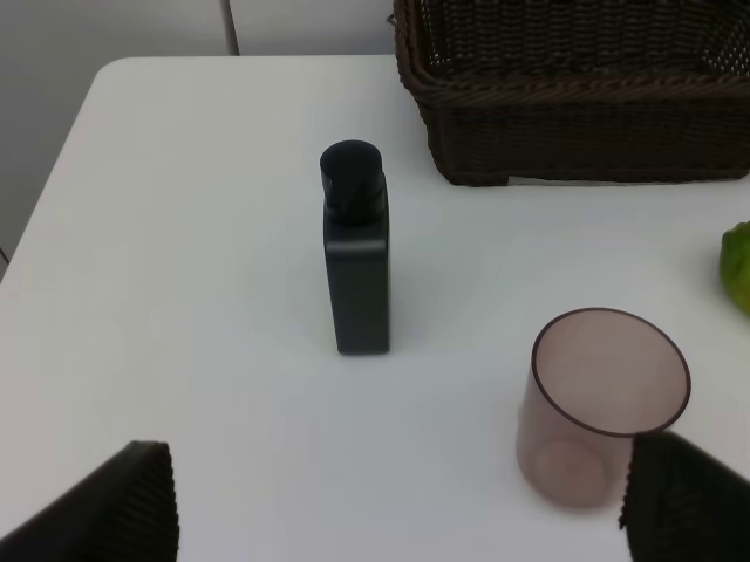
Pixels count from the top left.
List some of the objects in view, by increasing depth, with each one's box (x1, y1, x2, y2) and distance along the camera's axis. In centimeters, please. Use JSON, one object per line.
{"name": "black bottle", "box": [320, 140, 390, 355], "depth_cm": 34.8}
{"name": "pink translucent cup", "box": [517, 308, 690, 508], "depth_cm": 35.6}
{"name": "brown wicker basket", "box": [394, 0, 750, 186], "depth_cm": 44.2}

